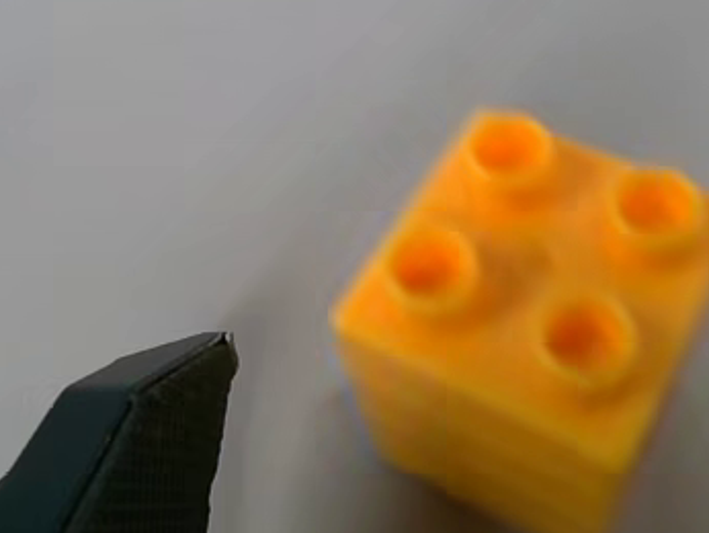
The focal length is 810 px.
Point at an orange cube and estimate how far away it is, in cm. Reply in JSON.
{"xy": [517, 329], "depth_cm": 8.4}
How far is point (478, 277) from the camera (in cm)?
8.5
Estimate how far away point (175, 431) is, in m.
0.080
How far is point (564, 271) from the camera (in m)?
0.088
